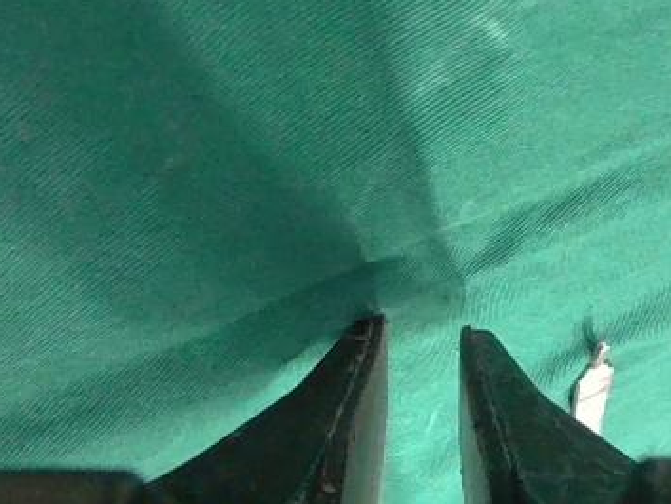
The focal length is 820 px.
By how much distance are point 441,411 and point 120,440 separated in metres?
0.069

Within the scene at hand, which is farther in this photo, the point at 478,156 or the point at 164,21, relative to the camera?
the point at 478,156

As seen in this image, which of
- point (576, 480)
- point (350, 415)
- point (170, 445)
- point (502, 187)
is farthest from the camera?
point (170, 445)

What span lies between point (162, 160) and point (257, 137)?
0.037 ft

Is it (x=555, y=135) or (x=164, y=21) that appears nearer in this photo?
(x=164, y=21)

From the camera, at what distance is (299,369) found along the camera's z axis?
149mm

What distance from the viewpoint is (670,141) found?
124 mm

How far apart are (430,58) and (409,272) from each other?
1.81 inches

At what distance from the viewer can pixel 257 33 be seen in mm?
87

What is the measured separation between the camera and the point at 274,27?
8.7cm

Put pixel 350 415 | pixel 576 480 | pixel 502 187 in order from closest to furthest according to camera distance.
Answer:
1. pixel 576 480
2. pixel 350 415
3. pixel 502 187

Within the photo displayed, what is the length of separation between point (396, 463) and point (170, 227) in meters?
0.114

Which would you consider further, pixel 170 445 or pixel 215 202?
pixel 170 445

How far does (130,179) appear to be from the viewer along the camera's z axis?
0.100 meters

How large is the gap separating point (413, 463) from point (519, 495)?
0.456 ft

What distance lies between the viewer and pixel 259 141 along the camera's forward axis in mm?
100

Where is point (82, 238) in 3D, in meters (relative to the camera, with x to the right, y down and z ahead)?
(-0.031, -0.002, 0.106)

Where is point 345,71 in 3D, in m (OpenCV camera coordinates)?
(0.001, -0.021, 0.095)

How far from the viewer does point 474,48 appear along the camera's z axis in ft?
0.317

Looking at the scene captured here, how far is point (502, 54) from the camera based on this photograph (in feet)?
0.323

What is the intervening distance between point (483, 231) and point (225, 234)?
4.2 cm

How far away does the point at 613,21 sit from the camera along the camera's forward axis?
0.099m

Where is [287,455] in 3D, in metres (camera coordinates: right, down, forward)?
(-0.004, 0.021, 0.084)
